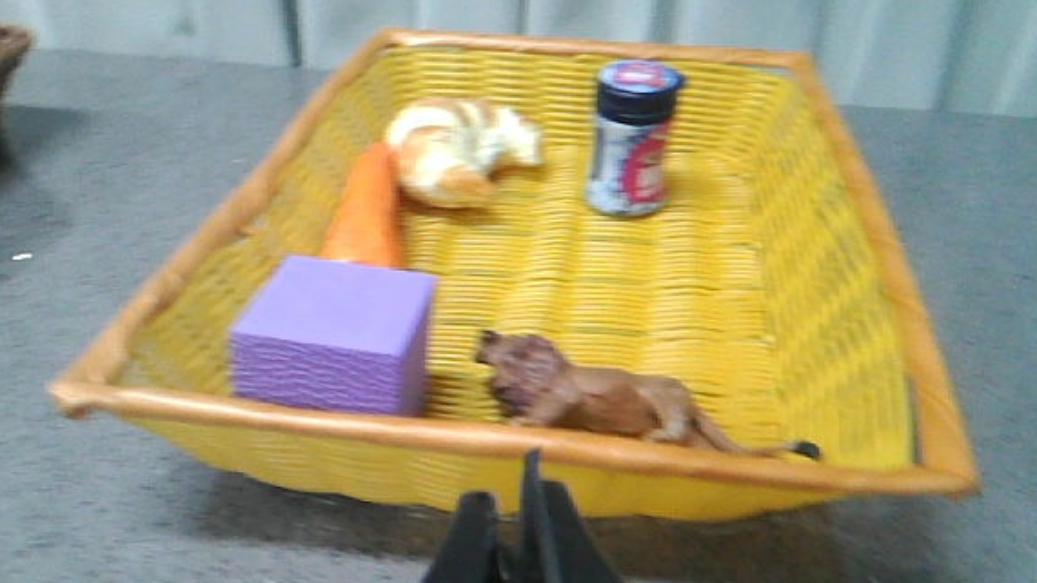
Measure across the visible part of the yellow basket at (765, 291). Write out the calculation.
True span ~ 29.5 cm
Opposite edges: (174, 257), (918, 293)
Span in the image = sqrt((918 - 174)**2 + (293 - 257)**2) = 745 px
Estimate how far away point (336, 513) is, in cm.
33.6
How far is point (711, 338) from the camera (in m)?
0.423
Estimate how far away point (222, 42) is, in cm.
76.9
